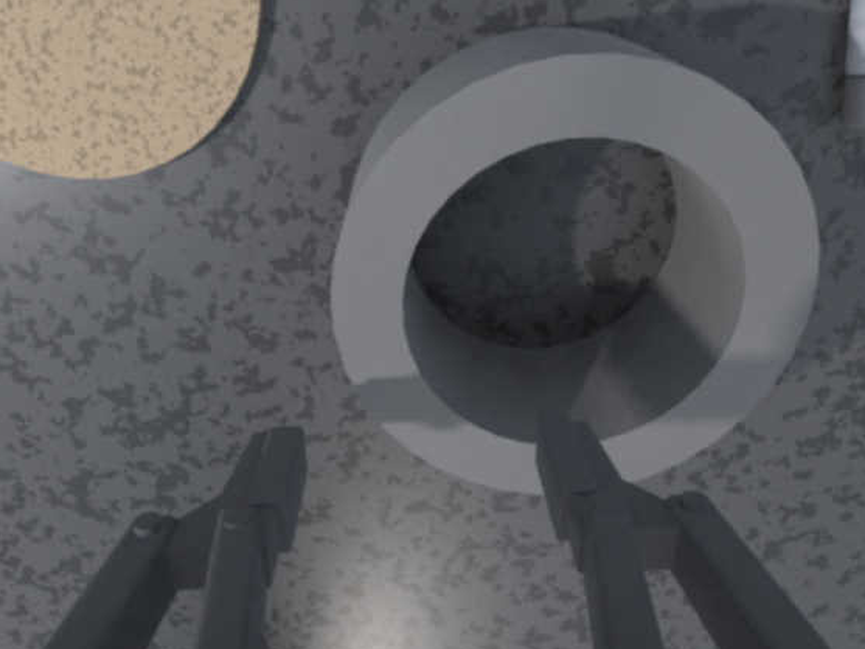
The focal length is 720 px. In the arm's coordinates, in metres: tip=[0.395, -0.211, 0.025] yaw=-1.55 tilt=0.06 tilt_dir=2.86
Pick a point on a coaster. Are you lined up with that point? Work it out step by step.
Coaster: pixel (62, 47)
Going straight down, the gripper lands at: (421, 396)
Error right in the image ≈ -0.084 m
Error up in the image ≈ 0.074 m
Image right, in the arm's axes = (cos(yaw), sin(yaw)) = (cos(-1.55), sin(-1.55)) = (0.021, -1.000)
Image up, in the arm's axes = (-sin(yaw), cos(yaw)) = (1.000, 0.021)
Move = error right · image right + error up · image up = -0.084 · (0.021, -1.000) + 0.074 · (1.000, 0.021) = (0.072, 0.086) m
Target = tip + move = (0.395, -0.211) + (0.072, 0.086) = (0.467, -0.125) m
Distance to move = √(0.072² + 0.086²) = 0.112 m
Lined up (within 0.02 m)? 0.112 ≥ 0.02, so no
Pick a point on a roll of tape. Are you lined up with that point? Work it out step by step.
Roll of tape: pixel (628, 368)
Going straight down, the gripper lands at: (421, 396)
Error right in the image ≈ 0.056 m
Error up in the image ≈ -0.008 m (measured parallel to the ground, though from here the point appears above the landing spot)
Image right, in the arm's axes = (cos(yaw), sin(yaw)) = (cos(-1.55), sin(-1.55)) = (0.021, -1.000)
Image up, in the arm's axes = (-sin(yaw), cos(yaw)) = (1.000, 0.021)
Move = error right · image right + error up · image up = 0.056 · (0.021, -1.000) + (-0.008) · (1.000, 0.021) = (-0.007, -0.056) m
Target = tip + move = (0.395, -0.211) + (-0.007, -0.056) = (0.388, -0.267) m
Distance to move = √((-0.007)² + (-0.056)²) = 0.056 m
Lined up (within 0.02 m)? 0.056 ≥ 0.02, so no
